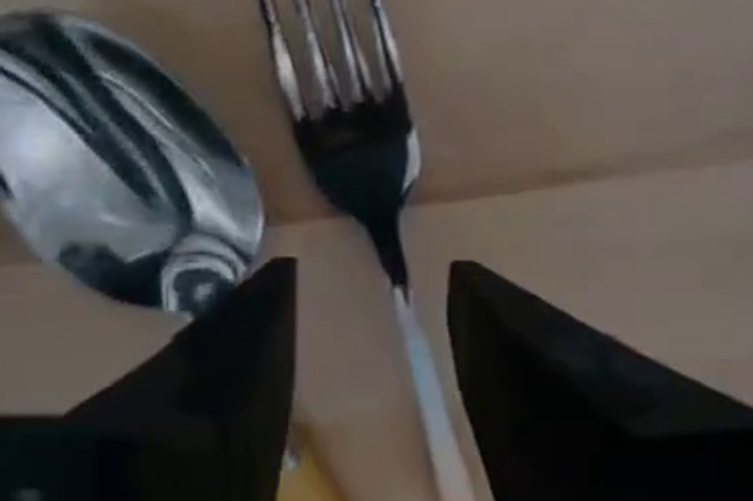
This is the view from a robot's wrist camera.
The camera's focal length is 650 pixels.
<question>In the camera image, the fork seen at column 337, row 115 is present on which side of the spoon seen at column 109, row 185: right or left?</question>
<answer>right</answer>
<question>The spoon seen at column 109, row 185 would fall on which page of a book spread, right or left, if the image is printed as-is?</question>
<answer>left</answer>
